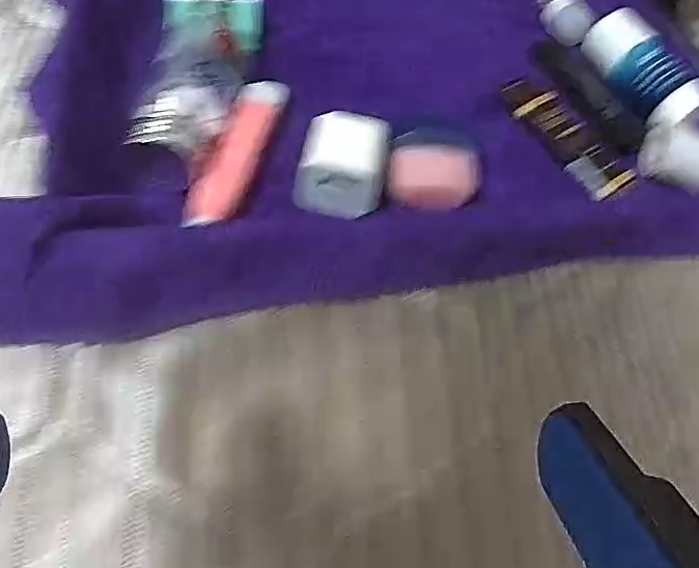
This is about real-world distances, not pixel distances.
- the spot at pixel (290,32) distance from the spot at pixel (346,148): 10.9cm
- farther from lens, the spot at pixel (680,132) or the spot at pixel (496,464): The spot at pixel (680,132)
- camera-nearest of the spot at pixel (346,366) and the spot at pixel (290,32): The spot at pixel (346,366)
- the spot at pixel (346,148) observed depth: 23.2cm
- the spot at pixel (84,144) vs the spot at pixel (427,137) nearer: The spot at pixel (84,144)
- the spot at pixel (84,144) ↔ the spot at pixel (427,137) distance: 13.5cm
